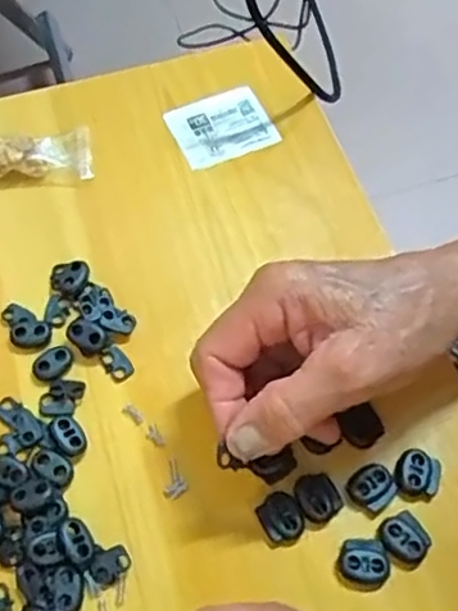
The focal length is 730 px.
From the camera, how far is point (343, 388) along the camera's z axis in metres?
0.29

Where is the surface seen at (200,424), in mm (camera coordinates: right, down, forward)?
(-15, 60, 366)

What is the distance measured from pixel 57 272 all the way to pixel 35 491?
122 millimetres

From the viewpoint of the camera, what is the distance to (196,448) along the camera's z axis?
1.175ft

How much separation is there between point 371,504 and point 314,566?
0.04m

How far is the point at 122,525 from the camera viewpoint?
338 millimetres

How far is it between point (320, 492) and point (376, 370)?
3.25 inches

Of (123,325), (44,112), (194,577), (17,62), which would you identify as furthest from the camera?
(17,62)

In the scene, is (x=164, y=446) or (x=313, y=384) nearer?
(x=313, y=384)

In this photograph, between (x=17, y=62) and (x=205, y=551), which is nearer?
(x=205, y=551)

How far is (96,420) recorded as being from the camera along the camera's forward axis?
357 mm

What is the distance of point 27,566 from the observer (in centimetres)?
32.1

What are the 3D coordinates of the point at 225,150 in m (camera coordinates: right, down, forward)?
(-0.003, -0.094, 0.443)

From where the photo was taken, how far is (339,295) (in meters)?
0.30

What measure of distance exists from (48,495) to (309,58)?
0.56 meters

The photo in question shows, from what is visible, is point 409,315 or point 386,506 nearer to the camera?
point 409,315

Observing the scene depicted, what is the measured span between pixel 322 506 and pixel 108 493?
0.326 feet

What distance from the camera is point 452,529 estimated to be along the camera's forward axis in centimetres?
34.9

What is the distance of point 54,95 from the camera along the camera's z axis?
1.473 feet

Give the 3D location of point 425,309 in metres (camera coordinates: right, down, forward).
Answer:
(0.077, 0.001, 0.302)

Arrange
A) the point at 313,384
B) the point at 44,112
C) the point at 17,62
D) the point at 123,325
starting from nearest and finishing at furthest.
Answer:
the point at 313,384
the point at 123,325
the point at 44,112
the point at 17,62

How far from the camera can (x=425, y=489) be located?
35.2 centimetres

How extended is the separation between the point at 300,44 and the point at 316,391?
20.56 inches
